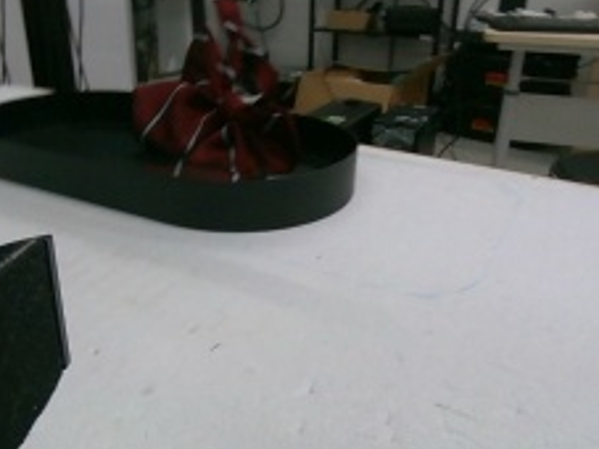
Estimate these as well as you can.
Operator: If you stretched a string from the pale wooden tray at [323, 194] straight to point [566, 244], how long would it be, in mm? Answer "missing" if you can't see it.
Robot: missing
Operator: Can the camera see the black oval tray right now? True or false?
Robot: true
